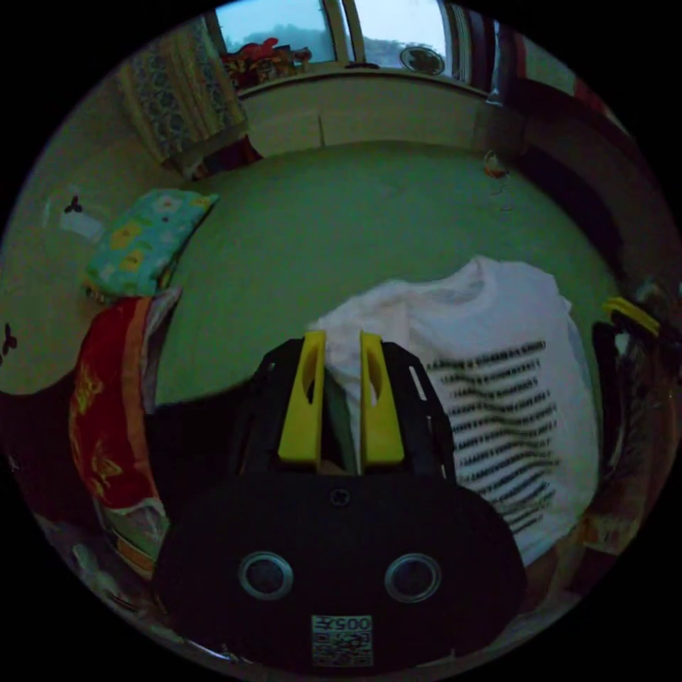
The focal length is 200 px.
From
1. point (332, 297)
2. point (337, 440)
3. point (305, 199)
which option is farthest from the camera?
point (305, 199)

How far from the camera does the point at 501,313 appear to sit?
0.400 metres

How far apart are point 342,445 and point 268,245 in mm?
612

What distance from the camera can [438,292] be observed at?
419 mm

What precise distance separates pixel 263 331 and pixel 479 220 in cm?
82.9

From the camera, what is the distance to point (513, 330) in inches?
15.15

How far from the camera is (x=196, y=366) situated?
44.5cm

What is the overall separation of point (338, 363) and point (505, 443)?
0.394 meters

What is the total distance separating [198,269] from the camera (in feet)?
1.921

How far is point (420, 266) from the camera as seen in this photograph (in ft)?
1.578

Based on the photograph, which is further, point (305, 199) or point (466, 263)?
point (305, 199)

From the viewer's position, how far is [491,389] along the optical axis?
33.9 cm

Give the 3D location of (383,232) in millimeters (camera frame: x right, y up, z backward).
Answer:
(117, 352, -542)

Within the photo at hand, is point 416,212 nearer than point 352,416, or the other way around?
point 352,416

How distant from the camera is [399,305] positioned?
397mm

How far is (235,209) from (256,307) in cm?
65.5

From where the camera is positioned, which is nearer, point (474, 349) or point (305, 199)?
point (474, 349)

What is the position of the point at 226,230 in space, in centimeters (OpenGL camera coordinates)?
(-49.0, 48.7, -65.3)

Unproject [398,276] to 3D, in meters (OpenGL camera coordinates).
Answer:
(0.135, 0.180, -0.471)

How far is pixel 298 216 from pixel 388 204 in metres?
0.326

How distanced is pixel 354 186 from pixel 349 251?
43.4 cm

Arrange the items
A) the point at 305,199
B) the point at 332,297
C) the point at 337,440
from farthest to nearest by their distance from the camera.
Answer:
the point at 305,199, the point at 332,297, the point at 337,440

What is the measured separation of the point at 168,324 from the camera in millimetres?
513
